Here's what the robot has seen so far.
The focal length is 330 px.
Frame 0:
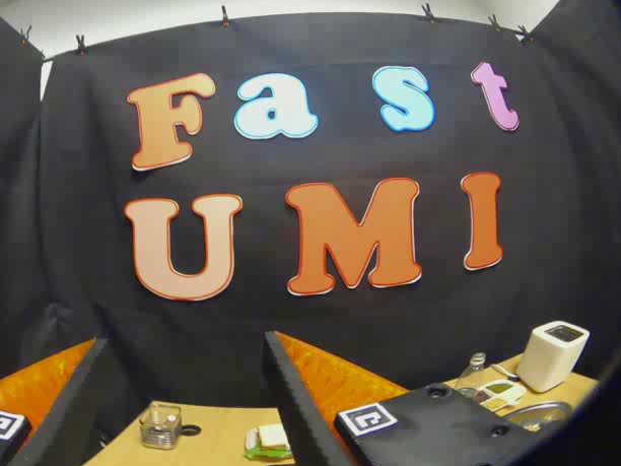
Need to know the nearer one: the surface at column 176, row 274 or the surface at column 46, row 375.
surface at column 46, row 375
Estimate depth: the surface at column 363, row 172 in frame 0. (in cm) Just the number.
82.5
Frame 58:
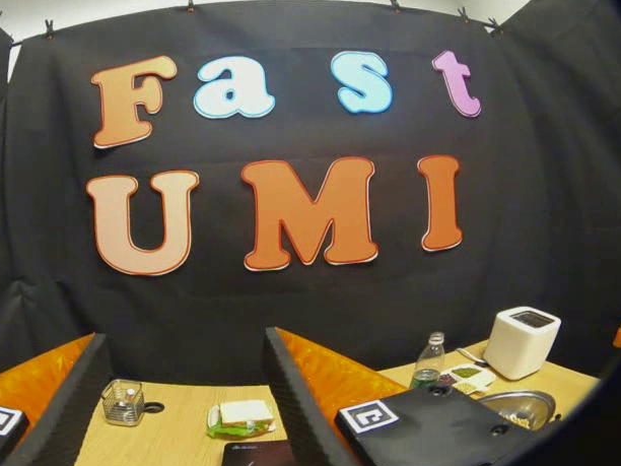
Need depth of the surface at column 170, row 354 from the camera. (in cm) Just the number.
77.5
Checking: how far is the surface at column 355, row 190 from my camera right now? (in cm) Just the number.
85.3
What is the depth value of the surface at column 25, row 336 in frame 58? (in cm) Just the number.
58.8
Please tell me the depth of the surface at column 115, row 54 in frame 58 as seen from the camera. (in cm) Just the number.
70.8
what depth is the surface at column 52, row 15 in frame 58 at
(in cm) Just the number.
73.1
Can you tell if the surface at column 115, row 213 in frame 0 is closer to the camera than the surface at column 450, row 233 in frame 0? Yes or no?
Yes.
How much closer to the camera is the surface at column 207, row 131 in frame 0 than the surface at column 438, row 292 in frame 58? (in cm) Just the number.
16.4
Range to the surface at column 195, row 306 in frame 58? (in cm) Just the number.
77.9
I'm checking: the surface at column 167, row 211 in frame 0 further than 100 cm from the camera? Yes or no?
No.
